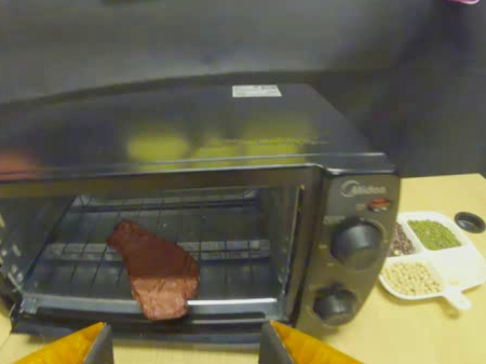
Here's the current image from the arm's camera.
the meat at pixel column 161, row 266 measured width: 0.057 metres
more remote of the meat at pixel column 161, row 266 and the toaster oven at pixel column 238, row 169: the meat
